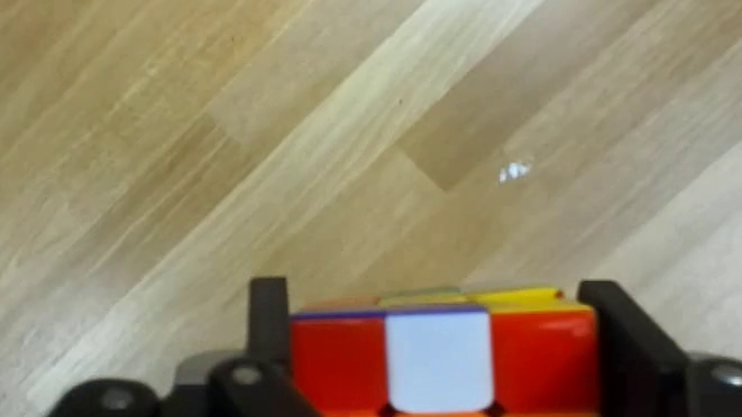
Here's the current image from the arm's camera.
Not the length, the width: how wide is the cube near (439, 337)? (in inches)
About 0.7in across.
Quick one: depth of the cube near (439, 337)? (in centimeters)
I'd say 14.4cm.
